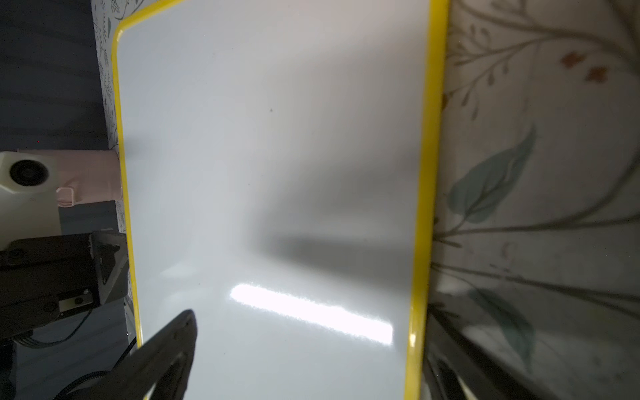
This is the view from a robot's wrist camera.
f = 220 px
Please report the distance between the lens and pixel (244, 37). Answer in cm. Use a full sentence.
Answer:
The depth of pixel (244, 37) is 11.8 centimetres.
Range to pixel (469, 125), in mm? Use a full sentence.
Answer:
Pixel (469, 125) lies at roughly 77 millimetres from the camera.
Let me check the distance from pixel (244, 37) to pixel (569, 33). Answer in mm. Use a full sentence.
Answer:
The segment joining pixel (244, 37) and pixel (569, 33) has a length of 124 millimetres.
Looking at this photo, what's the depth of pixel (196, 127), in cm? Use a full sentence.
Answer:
The range from the camera to pixel (196, 127) is 14.9 centimetres.
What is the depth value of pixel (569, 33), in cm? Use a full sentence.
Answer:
The range from the camera to pixel (569, 33) is 6.1 centimetres.
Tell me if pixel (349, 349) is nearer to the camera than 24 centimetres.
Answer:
Yes.
